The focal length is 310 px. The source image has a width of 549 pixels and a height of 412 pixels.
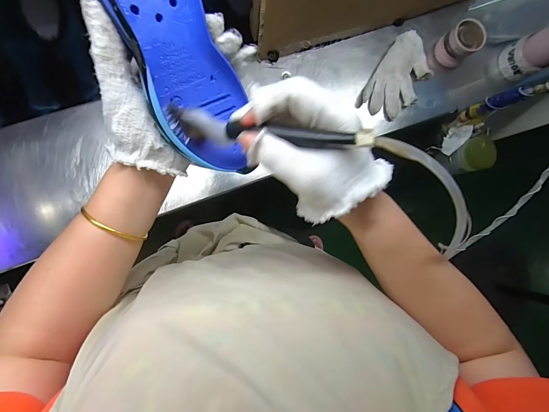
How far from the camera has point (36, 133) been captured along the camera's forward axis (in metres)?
0.55

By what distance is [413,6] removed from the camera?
24.91 inches

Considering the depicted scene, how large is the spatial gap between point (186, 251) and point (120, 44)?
0.877 feet

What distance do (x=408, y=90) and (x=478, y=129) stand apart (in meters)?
0.23

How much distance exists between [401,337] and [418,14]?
2.293ft

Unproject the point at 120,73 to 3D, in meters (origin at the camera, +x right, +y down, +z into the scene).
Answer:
(-0.116, -0.100, 0.230)

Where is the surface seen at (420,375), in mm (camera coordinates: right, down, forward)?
(86, 100, 181)

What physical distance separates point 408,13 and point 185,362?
2.484ft

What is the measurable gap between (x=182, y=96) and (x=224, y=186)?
334mm

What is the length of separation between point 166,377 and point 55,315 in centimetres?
14.3

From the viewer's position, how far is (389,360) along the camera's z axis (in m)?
0.19

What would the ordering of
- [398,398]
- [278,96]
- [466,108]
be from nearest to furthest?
1. [398,398]
2. [278,96]
3. [466,108]

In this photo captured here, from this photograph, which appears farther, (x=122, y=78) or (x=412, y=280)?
(x=412, y=280)

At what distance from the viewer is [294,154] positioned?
0.708ft

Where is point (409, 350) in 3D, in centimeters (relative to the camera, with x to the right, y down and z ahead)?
(8.6, 9.2, 19.5)

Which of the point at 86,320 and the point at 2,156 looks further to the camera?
the point at 2,156

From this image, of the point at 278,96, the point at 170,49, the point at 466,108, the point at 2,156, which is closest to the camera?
the point at 278,96

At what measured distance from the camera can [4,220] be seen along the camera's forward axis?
546mm

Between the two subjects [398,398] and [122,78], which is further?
[122,78]

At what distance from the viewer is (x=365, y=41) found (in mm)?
633

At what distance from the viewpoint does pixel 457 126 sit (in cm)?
69.5

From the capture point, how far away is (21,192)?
54.9cm

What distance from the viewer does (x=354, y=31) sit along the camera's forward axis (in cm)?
63.3
